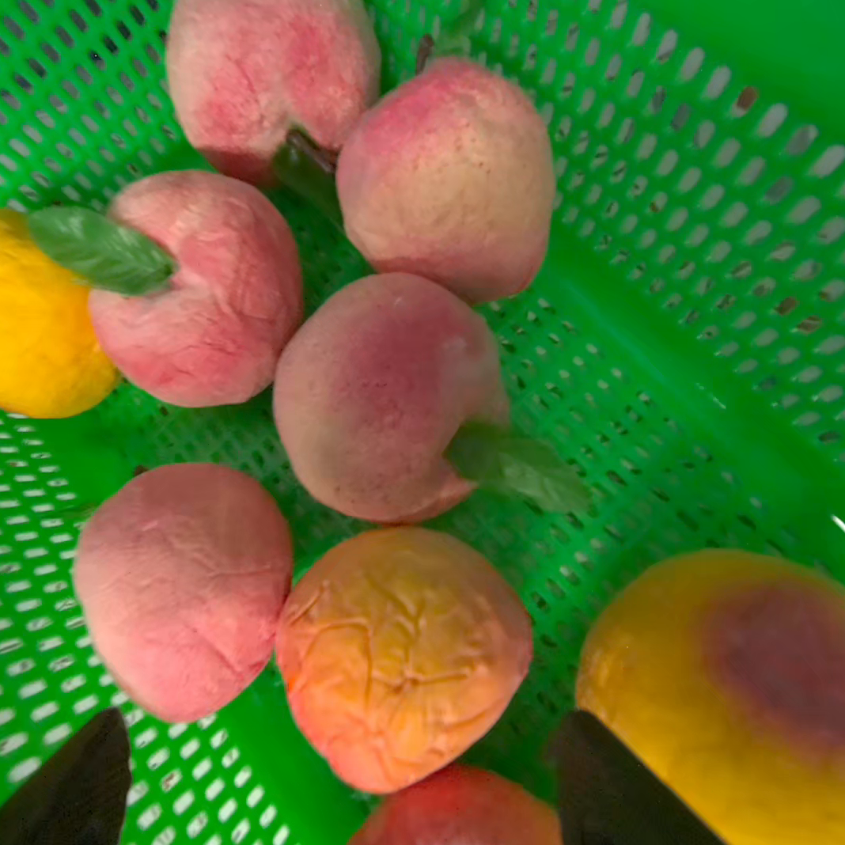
Moving sideways at a steady speed, the green basket near column 844, row 178 would exit the picture slowest by heading which way, right or left?
Answer: left
If this photo were printed as a transparency, would the green basket near column 844, row 178 appear on the right or left when viewed face-up?
Answer: right
